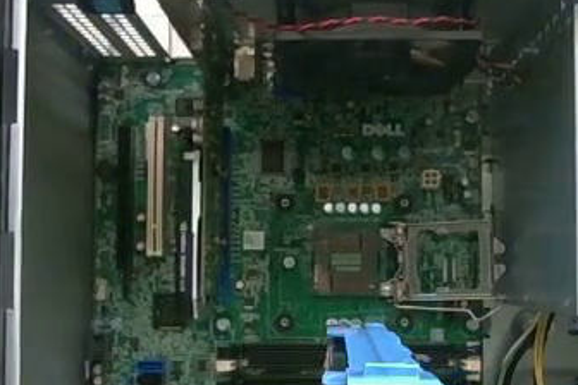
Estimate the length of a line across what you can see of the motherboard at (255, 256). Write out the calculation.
Actual size ≈ 24.4 cm
Edge pixels: (97, 253), (495, 263)
Size in pixels = sqrt((495 - 97)^2 + (263 - 253)^2) = 398 px
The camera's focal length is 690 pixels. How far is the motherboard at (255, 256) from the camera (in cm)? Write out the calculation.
Depth = focal length * actual size / size in pixels = 690 * 24.4 / 398 = 42.3 cm
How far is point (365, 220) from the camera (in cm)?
42.9
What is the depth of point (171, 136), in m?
0.427
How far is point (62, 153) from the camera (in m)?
0.374
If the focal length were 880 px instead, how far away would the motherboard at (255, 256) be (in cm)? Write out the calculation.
Depth = focal length * actual size / size in pixels = 880 * 24.4 / 398 = 53.9 cm
